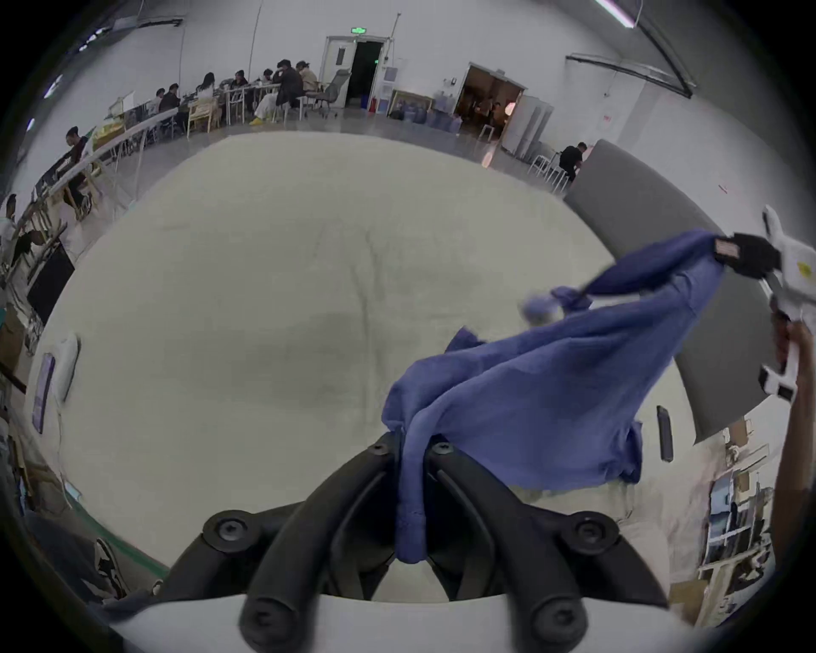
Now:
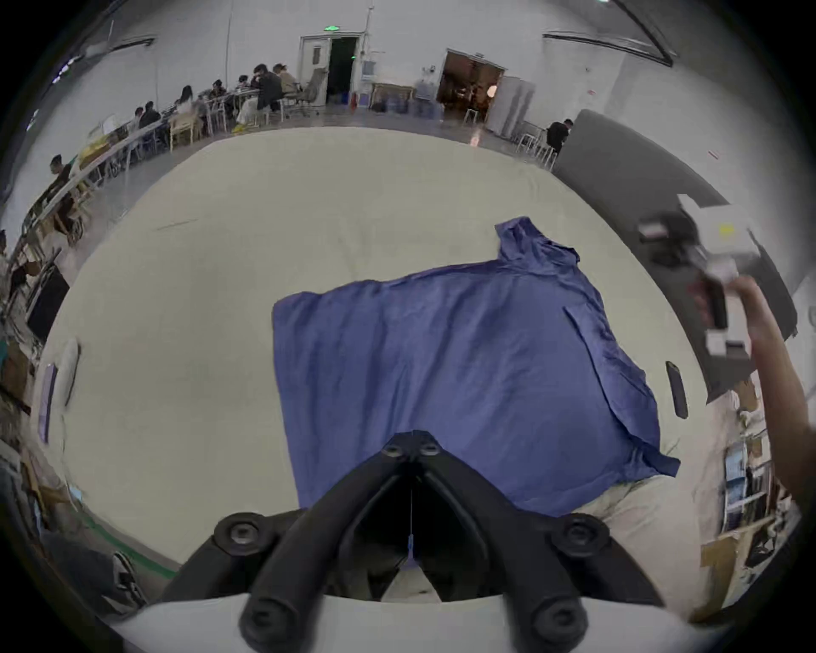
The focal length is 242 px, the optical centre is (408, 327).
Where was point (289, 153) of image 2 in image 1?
[307, 154]
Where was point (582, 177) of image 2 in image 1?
[591, 207]
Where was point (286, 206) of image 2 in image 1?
[299, 210]
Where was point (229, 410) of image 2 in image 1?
[228, 412]
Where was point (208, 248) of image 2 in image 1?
[217, 243]
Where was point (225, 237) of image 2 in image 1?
[235, 234]
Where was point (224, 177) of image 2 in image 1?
[239, 170]
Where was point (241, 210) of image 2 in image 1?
[254, 208]
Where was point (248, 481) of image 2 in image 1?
[243, 484]
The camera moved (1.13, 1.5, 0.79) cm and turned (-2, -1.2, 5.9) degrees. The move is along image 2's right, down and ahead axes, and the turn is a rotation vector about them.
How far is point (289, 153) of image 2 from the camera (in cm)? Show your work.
In image 1: (307, 154)
Lens distortion: too large to triangulate
Depth ≈ 60.2 cm
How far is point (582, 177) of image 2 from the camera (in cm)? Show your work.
In image 1: (591, 207)
Lens distortion: too large to triangulate
Depth ≈ 91.6 cm
